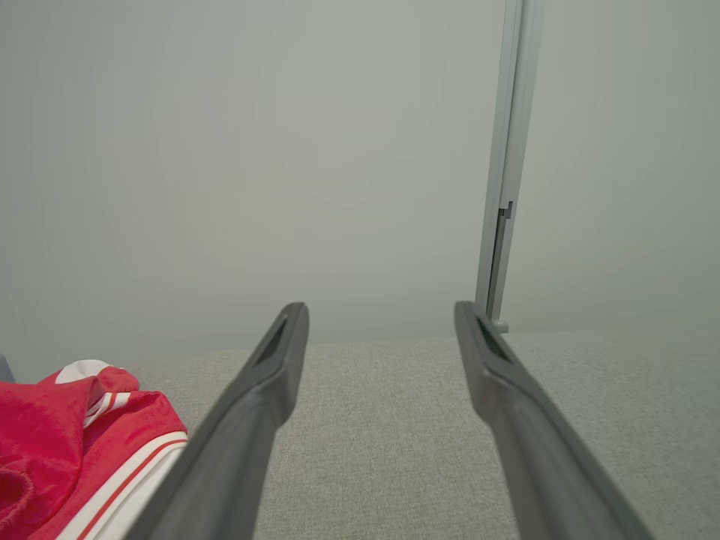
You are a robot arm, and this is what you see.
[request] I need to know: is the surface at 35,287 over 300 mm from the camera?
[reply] yes
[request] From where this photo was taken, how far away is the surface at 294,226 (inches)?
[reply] 26.7 in
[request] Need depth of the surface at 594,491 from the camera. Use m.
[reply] 0.049 m
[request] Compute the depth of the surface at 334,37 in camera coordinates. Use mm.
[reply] 587 mm
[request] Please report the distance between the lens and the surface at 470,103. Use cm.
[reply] 63.4 cm
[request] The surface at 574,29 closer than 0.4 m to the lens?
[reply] no
